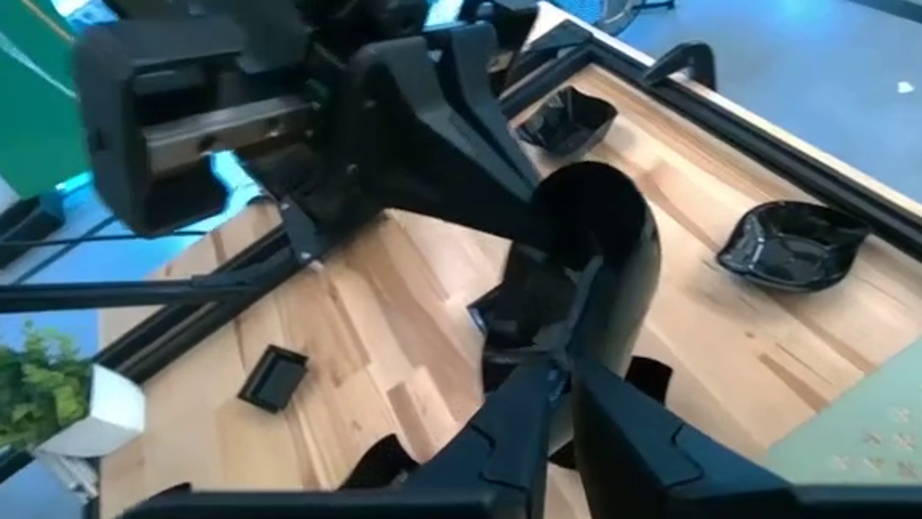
Query: How far do the arm's fingertips sit from the glossy black wavy-edged mini plate at (796, 240)?
(A) 0.619 m
(B) 1.022 m
(C) 0.227 m
(D) 0.375 m
Result: (D)
